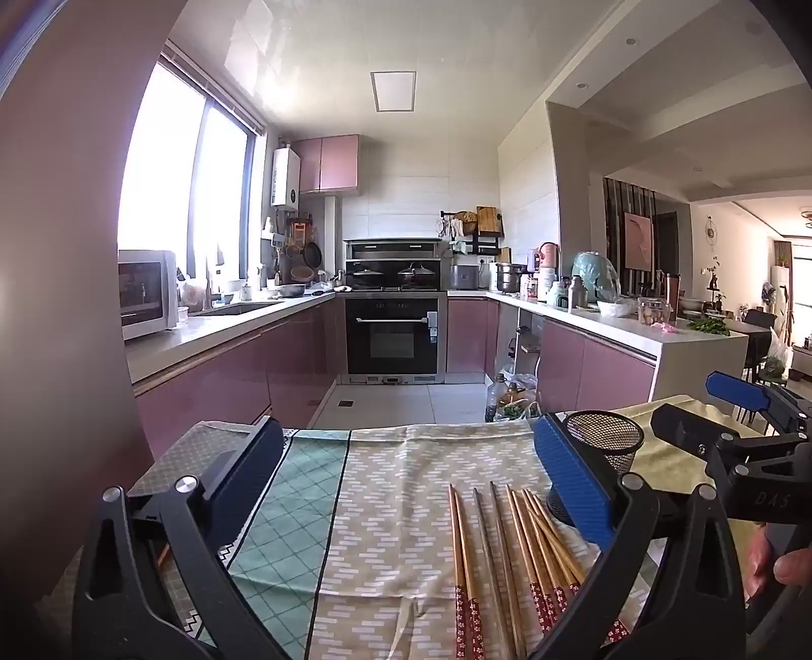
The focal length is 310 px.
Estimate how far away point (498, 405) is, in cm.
168.8
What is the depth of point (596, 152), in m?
2.451
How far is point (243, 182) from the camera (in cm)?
205.0
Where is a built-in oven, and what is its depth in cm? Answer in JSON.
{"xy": [393, 337], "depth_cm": 253.9}
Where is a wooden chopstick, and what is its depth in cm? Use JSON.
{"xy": [492, 569], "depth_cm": 19.6}
